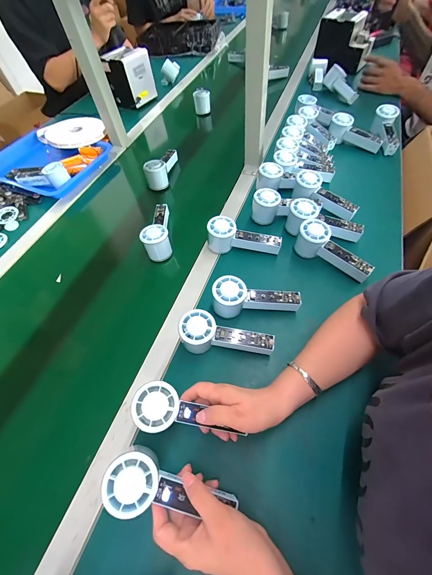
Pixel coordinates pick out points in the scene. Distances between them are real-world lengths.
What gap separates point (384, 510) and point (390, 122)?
3.008ft

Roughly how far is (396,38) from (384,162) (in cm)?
113.1

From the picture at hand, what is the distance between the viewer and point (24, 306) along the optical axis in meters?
1.038

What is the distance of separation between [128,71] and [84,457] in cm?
140.3

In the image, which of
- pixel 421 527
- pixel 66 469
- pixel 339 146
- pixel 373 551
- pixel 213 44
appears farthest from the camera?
pixel 213 44

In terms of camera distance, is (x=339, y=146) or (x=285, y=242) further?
(x=339, y=146)

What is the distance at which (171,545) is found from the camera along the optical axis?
0.875ft

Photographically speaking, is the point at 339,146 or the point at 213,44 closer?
the point at 339,146

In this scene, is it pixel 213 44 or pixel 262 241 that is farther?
pixel 213 44

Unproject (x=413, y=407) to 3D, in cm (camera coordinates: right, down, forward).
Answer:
(18.1, 11.0, 23.5)

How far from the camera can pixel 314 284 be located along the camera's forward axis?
511mm

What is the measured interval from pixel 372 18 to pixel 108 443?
84.60 inches

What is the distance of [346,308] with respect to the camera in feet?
1.282

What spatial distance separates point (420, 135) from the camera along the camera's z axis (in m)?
0.741

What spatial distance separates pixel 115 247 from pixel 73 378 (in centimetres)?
60.2

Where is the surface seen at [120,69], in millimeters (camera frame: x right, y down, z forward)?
(-316, -725, 851)

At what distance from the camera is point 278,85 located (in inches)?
42.58

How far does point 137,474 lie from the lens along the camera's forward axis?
276mm

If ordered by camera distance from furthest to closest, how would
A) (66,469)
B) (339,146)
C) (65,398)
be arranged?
(65,398) → (66,469) → (339,146)

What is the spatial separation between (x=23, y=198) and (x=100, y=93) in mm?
356

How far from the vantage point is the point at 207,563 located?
25.4 centimetres

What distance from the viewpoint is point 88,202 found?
926 millimetres

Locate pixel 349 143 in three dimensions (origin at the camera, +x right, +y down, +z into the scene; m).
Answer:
(0.385, -0.416, 0.740)
